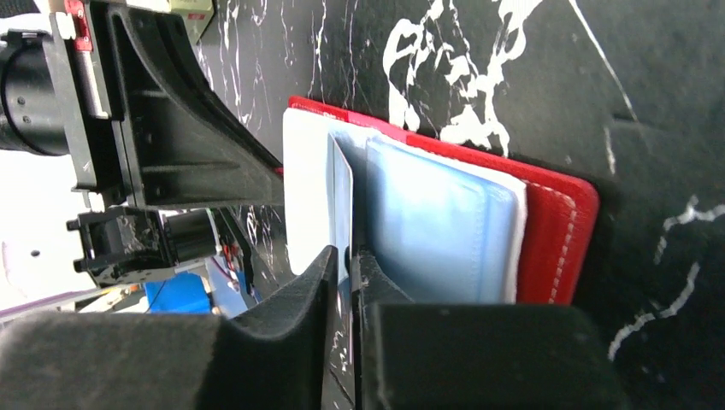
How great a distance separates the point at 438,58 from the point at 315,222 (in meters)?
0.100

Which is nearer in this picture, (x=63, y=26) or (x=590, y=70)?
(x=590, y=70)

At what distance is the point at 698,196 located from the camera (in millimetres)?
65

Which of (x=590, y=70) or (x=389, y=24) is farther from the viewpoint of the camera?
(x=389, y=24)

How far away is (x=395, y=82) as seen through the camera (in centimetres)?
12.8

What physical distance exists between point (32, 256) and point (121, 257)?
0.244 feet

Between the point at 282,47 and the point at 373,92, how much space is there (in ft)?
0.290

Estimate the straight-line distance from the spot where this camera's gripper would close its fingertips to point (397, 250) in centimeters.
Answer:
2.9

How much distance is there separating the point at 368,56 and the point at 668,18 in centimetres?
9.3

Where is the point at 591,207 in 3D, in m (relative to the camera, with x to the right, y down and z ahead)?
(0.049, 0.000, 0.079)

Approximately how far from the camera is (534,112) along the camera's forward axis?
0.287 ft

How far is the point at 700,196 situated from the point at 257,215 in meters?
0.303

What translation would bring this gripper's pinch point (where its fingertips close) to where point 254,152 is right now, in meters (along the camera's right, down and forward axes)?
(-0.053, -0.049, 0.057)

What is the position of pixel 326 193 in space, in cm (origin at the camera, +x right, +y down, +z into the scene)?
(-1.7, -0.7, 16.8)

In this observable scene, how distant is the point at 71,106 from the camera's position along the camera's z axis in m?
0.169

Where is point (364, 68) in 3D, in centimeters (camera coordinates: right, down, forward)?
(0.1, -5.3, 14.1)

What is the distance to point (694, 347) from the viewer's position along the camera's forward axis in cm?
7.1

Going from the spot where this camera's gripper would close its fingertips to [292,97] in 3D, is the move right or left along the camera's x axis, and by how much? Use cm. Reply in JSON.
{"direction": "left", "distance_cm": 3.0}

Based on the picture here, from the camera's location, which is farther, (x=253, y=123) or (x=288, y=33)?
(x=253, y=123)

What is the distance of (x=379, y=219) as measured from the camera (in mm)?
134

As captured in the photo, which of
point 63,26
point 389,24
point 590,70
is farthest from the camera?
point 63,26

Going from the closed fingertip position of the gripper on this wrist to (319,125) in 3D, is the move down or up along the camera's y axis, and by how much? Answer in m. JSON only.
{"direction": "up", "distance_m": 0.054}

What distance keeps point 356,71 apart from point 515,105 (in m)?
0.074

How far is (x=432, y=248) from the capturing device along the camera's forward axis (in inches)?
4.41

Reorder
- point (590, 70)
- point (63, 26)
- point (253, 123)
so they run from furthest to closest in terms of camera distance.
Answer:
point (253, 123)
point (63, 26)
point (590, 70)

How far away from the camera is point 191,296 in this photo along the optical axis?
809 mm

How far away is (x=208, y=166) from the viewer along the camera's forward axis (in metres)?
0.200
